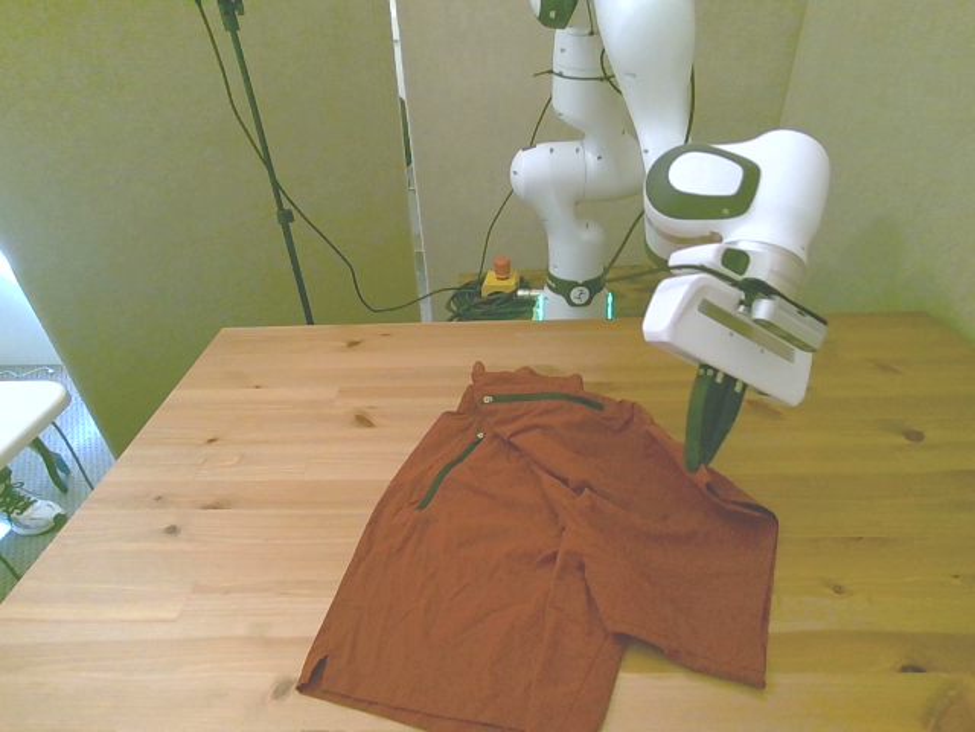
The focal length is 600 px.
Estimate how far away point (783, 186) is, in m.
0.57
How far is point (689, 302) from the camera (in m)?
0.55
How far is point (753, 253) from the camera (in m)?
0.57
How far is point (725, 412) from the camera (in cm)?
58.8
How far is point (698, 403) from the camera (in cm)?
59.1
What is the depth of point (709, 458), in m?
0.58
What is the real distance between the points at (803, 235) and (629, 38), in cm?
29.1
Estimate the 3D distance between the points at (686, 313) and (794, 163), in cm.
18.6
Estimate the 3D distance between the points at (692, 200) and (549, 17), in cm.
40.0
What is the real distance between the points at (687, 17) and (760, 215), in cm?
25.0
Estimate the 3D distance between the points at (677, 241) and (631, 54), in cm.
22.4
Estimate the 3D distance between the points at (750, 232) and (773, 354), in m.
0.12
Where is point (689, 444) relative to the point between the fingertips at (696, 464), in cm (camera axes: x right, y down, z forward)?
-0.7, -1.9, 0.2
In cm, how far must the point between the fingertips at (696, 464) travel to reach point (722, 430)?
4.1
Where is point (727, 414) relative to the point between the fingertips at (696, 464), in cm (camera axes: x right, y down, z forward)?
2.9, -5.0, -0.2
